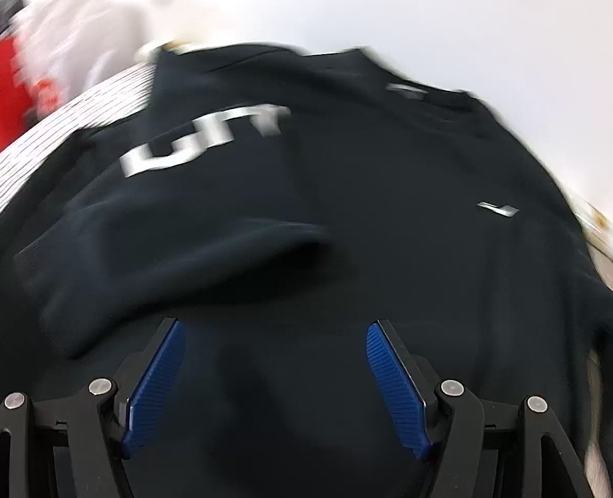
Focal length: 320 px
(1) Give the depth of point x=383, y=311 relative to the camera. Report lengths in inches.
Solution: 8.0 inches
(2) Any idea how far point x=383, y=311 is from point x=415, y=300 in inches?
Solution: 1.3 inches
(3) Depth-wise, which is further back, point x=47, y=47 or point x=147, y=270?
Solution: point x=47, y=47
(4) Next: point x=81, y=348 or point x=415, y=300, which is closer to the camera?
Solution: point x=81, y=348
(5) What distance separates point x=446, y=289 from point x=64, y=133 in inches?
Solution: 16.4 inches
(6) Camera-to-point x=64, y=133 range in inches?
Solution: 10.5 inches
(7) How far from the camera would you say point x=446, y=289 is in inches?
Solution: 9.2 inches
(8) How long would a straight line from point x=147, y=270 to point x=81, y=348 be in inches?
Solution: 2.4 inches
